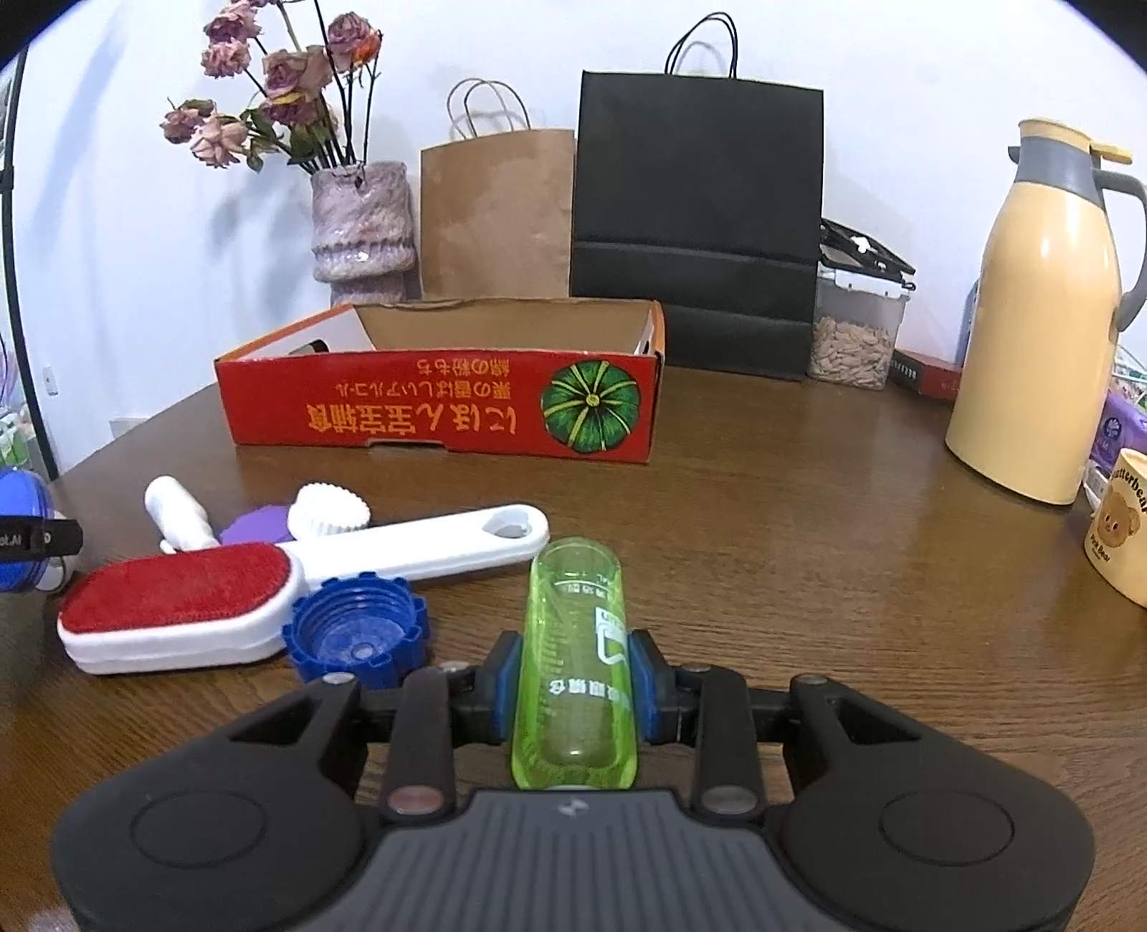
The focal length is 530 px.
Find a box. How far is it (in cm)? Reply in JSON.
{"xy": [543, 376], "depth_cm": 30.4}
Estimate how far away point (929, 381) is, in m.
0.486
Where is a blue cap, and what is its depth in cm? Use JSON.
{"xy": [364, 626], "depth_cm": 18.7}
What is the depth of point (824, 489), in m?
0.307
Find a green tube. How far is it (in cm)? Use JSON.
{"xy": [575, 735], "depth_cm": 10.1}
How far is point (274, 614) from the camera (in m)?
0.171
